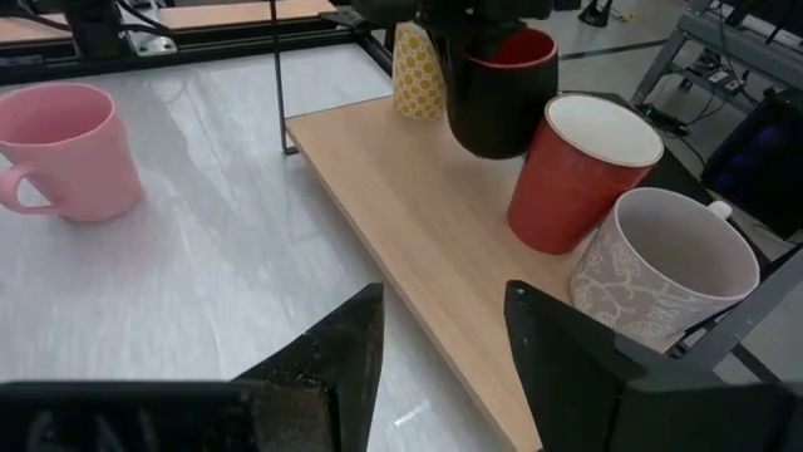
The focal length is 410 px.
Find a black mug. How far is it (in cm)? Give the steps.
Location: (499, 83)
Edges: (447, 100), (556, 88)
Size in the image = sqrt((556 - 447)^2 + (100 - 88)^2) = 110 px
Real size ≈ 9.5 cm
Distance from the camera = focal length * real size / size in the image = 410 * 9.5 / 110 = 35.4 cm
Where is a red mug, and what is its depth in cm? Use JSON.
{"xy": [595, 148], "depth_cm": 29.1}
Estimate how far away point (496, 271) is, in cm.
35.8
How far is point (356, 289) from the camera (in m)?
0.38
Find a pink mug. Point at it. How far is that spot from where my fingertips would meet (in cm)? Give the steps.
Where the fingertips would meet: at (443, 297), depth ≈ 10.9 cm
Pink mug: at (63, 129), depth ≈ 35.3 cm
Ahead = object depth - fingertip depth = 35.3 - 10.9 = 24.4 cm
Right of the fingertips ≈ -31.1 cm
Down from the fingertips ≈ -10.6 cm
Distance = sqrt(ahead^2 + right^2 + down^2) = sqrt(24.4^2 + (-31.1)^2 + (-10.6)^2) = 40.9 cm
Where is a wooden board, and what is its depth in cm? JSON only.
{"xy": [20, 30], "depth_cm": 52.8}
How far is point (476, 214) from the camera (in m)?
0.40
